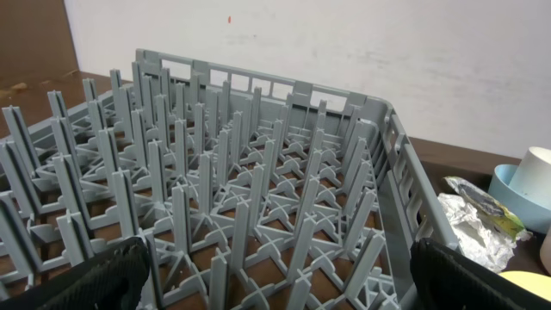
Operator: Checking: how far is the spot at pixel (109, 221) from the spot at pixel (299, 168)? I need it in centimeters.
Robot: about 24.1 cm
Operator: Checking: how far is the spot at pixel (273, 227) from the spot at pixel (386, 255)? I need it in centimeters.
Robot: about 12.3 cm
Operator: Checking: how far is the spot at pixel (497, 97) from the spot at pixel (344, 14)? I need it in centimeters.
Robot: about 34.1 cm
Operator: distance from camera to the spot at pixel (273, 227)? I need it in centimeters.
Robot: about 31.4 cm
